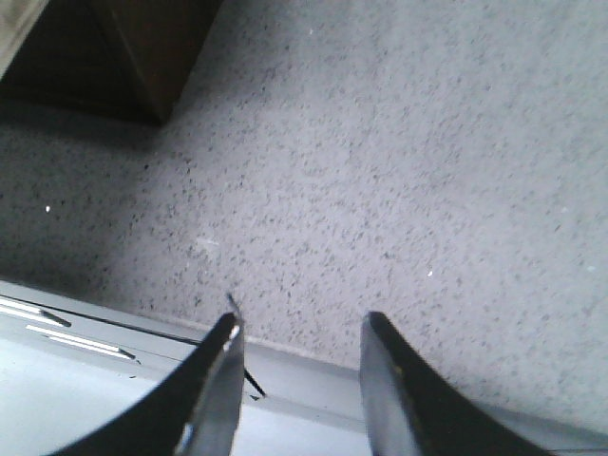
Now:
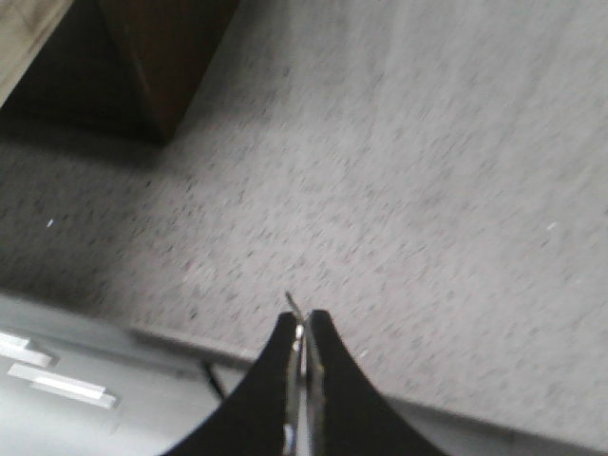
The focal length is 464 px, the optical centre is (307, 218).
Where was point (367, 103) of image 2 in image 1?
[372, 80]
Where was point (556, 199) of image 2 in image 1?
[569, 181]
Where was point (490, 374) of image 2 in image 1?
[500, 362]
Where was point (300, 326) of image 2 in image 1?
on the gripper
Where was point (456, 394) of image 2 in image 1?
[465, 383]
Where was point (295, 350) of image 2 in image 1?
on the gripper
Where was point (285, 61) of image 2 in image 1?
[287, 36]
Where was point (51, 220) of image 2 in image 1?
[49, 206]
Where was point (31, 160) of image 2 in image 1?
[25, 143]
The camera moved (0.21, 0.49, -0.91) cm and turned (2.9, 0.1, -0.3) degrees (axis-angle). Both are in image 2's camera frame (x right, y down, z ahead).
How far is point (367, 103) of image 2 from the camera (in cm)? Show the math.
In image 1: (372, 80)
Lens distortion: small
Without the rotation = (372, 80) rotated by (-2.9, -0.1, 0.3) degrees = (371, 106)
Parallax in x = 371 - 367 = 4 px, too small to triangulate
Depth by eye ≈ 35.0 cm
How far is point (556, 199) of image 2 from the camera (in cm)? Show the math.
In image 1: (569, 181)
Lens distortion: small
Without the rotation = (569, 181) rotated by (-2.9, -0.1, 0.3) degrees = (567, 206)
Parallax in x = 567 - 556 = 11 px
Pixels from centre = 567 - 307 = 260 px
Depth = (focal length × move right - pixels from centre × move ahead) / parallax = (464 × 0.21 - 260 × (-0.91)) / 11 = (97.44 - (-236.6)) / 11 = 334.04 / 11 = 30.4 cm
